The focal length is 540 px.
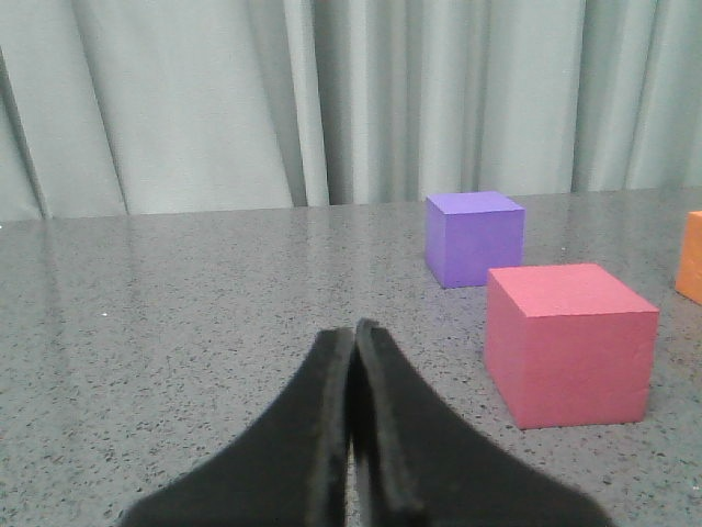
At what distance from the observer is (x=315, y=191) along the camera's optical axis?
0.665 meters

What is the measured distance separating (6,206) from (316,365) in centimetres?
66.8

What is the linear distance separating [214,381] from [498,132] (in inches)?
19.84

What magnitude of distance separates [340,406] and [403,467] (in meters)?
0.023

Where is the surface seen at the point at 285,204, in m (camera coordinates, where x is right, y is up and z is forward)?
(-0.082, 0.043, 0.669)

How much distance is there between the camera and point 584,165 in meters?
0.695

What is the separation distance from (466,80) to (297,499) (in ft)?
2.121

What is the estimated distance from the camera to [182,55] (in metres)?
0.602

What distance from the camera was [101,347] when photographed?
0.345 metres

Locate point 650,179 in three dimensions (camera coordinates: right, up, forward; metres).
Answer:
(0.384, 0.076, 0.697)

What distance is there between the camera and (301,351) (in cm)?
33.0

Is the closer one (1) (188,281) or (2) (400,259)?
(1) (188,281)

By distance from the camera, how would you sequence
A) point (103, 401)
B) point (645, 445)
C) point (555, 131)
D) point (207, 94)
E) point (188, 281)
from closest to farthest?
point (645, 445), point (103, 401), point (188, 281), point (207, 94), point (555, 131)

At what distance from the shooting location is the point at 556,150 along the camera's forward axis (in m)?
0.669

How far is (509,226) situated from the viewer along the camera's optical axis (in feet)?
1.320

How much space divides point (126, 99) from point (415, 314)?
1.440 ft

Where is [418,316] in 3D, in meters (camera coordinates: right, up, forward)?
(0.046, -0.053, 0.369)

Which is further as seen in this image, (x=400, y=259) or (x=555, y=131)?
(x=555, y=131)

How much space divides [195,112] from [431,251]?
34.3 centimetres

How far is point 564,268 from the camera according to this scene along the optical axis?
289mm

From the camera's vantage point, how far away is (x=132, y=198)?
2.142 feet

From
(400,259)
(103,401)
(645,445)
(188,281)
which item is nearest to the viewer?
(645,445)

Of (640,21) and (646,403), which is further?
(640,21)
